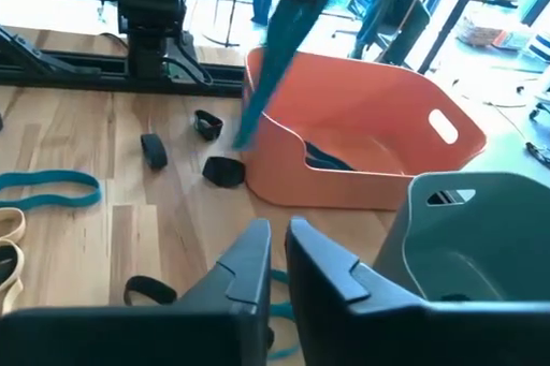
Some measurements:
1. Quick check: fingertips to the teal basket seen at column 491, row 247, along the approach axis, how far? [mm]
232 mm.
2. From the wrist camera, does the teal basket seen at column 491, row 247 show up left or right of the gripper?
Pretty sure it's right.
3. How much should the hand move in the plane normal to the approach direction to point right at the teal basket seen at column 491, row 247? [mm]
Move 257 mm right and 154 mm down.
